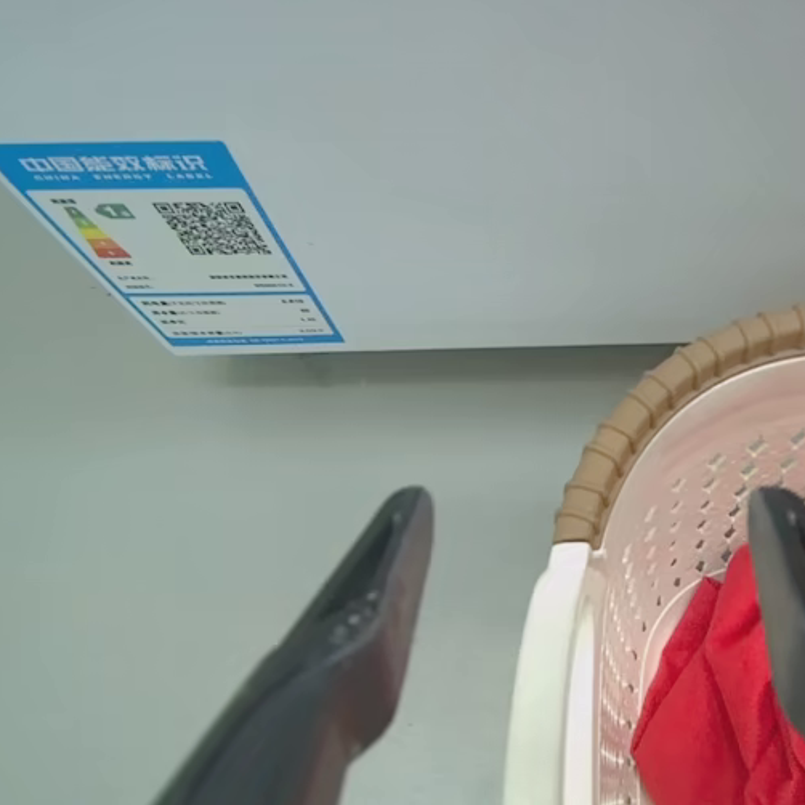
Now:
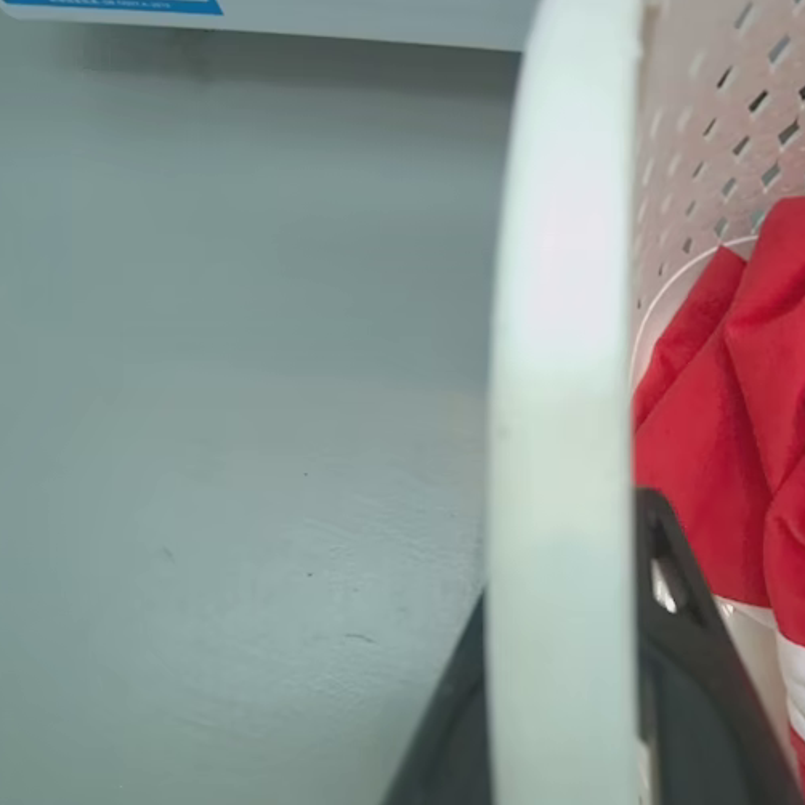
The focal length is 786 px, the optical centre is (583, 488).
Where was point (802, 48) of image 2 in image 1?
[726, 479]
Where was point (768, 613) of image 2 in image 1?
out of view
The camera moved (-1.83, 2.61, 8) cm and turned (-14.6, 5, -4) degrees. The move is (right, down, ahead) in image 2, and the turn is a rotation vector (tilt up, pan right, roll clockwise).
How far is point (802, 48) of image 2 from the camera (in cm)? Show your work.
In image 1: (726, 479)
Lens distortion: small
Corrected for the turn = (726, 479) rotated by (14.6, -5, 4) degrees = (667, 283)
Disparity in y = 283 - 48 = 235 px
Pixels from centre = 283 - 488 = -205 px
Depth = (focal length * move down - pixels from centre * move ahead) / disparity = (786 * 2.61 - (-205) * 8) / 235 = (2051.46 - (-1640)) / 235 = 3691.46 / 235 = 15.7 cm
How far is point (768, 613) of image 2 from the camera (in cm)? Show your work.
In image 1: out of view, so can't triangulate
Estimated depth ≈ 17.0 cm
